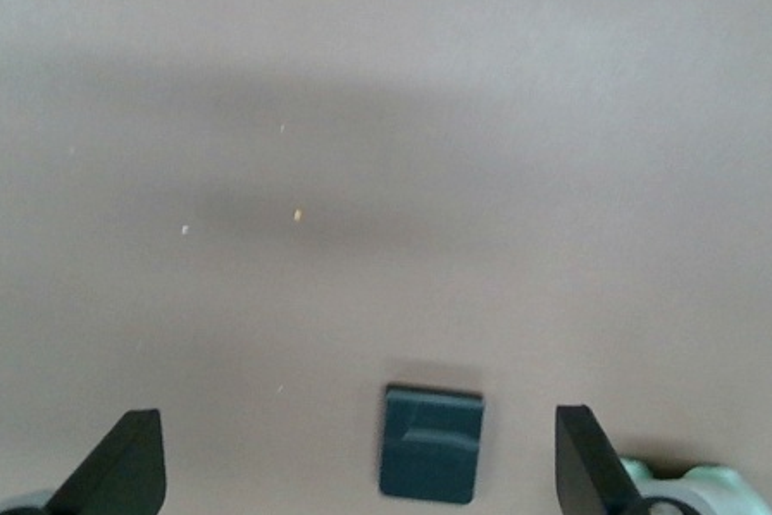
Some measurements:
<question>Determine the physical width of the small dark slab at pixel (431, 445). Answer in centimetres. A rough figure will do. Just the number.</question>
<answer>7</answer>
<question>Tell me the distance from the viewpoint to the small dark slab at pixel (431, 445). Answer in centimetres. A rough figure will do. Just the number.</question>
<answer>49</answer>
